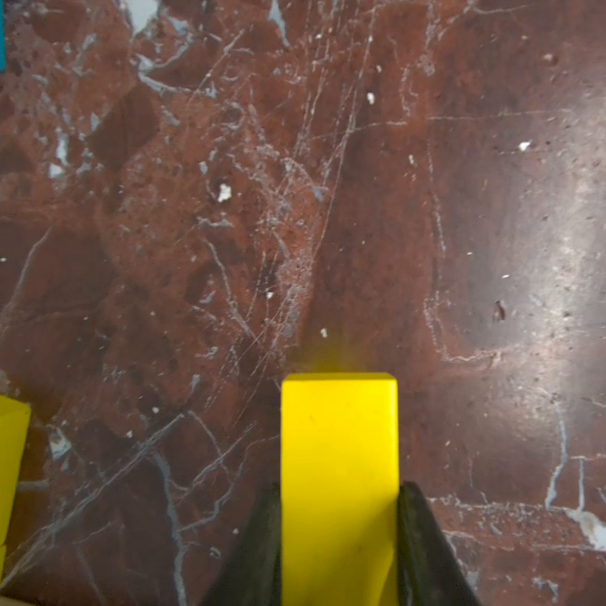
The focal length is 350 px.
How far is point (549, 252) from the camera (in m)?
0.127
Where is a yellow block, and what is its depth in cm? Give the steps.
Pixel: (340, 444)
Edge pixels: (281, 494), (398, 494)
Span in the image = 398 - 281 = 117 px
Actual span ≈ 2.9 cm
Depth = focal length × actual span / span in the image = 350 × 2.9 / 117 = 8.7 cm
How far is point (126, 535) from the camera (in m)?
0.147
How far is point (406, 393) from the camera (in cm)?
13.4
